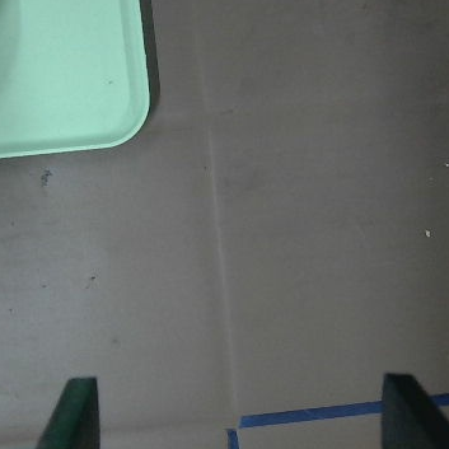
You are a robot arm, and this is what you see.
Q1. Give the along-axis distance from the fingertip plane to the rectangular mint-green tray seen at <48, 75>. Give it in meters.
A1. 0.26m.

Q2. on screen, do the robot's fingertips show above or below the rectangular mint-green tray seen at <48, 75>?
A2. Below.

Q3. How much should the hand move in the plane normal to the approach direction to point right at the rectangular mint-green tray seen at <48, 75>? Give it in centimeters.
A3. Left 12cm; up 11cm.

